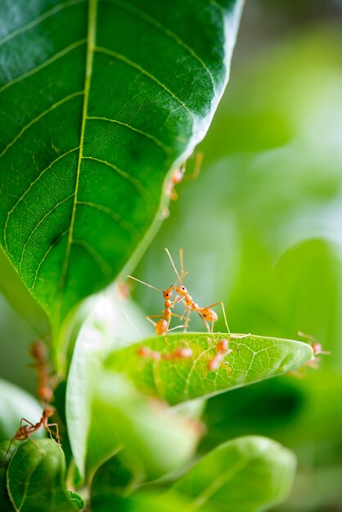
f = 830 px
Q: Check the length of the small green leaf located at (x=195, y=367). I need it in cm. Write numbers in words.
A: Three centimetres.
